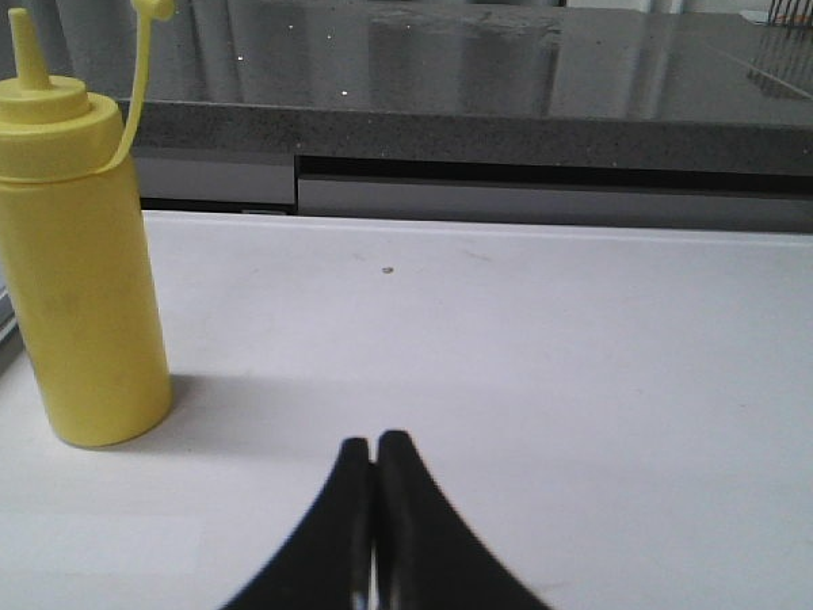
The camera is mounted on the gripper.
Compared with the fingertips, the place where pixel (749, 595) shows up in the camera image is lower.
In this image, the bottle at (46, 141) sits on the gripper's left.
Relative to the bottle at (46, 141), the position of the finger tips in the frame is lower.
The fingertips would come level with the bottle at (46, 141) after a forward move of 16 cm.
